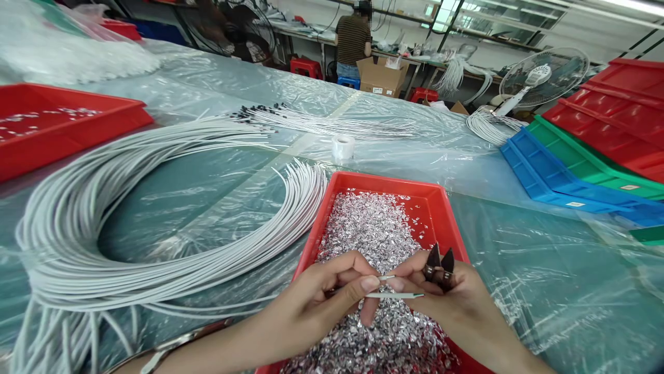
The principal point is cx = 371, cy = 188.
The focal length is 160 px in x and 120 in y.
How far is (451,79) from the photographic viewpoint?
71.96 inches

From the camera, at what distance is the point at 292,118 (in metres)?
0.540

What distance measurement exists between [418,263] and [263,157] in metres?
0.458

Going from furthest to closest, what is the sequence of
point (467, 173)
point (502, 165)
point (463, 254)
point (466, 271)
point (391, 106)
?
1. point (391, 106)
2. point (502, 165)
3. point (467, 173)
4. point (463, 254)
5. point (466, 271)

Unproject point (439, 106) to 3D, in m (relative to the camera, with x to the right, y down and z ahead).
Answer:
(0.548, -0.881, 1.310)

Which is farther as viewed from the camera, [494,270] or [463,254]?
[494,270]

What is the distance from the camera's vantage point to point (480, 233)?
360 millimetres

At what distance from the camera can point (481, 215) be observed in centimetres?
40.0

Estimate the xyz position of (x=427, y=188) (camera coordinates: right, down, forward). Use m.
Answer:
(0.128, -0.001, 0.371)

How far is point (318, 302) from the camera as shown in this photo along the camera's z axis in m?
0.132

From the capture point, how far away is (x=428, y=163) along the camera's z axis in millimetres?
510

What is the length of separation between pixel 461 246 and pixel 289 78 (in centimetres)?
113.6

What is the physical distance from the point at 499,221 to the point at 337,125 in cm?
61.2

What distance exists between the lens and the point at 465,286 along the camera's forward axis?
0.445ft

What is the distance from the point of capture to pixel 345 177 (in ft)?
1.143

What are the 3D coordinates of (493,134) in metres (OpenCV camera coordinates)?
(0.516, -0.303, 0.684)

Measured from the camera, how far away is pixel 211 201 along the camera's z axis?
1.021 feet

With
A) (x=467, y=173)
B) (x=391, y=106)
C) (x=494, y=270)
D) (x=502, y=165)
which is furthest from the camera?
(x=391, y=106)

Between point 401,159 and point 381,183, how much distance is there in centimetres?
17.9

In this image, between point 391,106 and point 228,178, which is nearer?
point 228,178

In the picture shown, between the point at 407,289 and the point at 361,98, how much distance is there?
0.954m

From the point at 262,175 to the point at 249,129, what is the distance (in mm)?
231

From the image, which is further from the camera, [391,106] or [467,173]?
[391,106]
